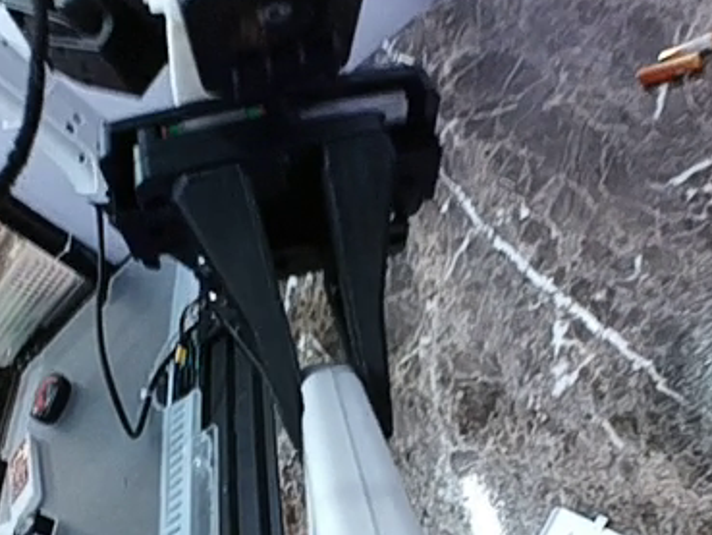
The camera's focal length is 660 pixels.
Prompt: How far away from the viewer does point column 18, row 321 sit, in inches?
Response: Somewhere near 38 inches.

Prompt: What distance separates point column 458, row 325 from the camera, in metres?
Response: Somewhere near 0.39 metres.

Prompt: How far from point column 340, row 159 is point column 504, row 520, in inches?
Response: 8 inches

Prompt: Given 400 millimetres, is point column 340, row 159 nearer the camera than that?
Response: Yes

